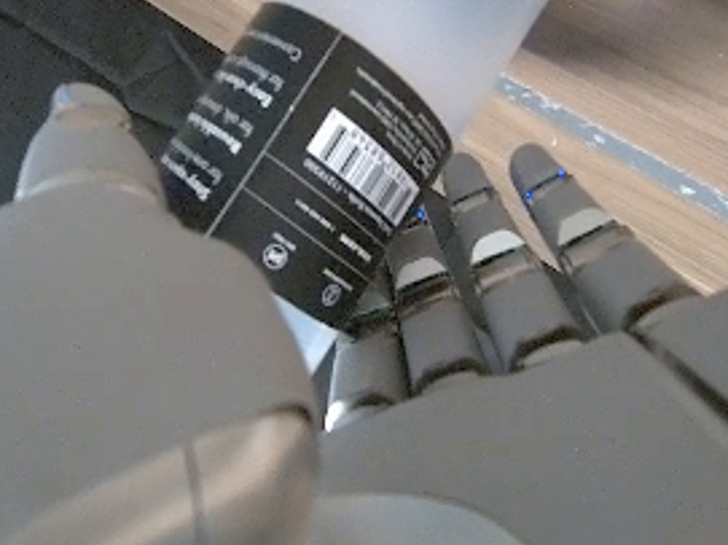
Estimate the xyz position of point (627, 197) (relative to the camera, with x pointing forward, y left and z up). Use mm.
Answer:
(276, -123, 33)

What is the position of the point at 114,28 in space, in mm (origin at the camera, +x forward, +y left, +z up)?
(712, 304, 275)

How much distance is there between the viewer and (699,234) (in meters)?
0.260

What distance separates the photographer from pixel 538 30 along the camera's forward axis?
0.203 m

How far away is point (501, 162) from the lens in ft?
1.143

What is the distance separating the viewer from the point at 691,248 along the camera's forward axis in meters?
0.279

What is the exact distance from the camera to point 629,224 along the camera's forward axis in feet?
1.000

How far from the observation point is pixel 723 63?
0.158m

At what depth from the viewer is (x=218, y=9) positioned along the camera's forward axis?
46.6 centimetres

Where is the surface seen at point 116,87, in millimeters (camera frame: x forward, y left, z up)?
(687, 288, 200)

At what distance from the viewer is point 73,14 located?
0.741m

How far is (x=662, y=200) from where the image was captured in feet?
0.831
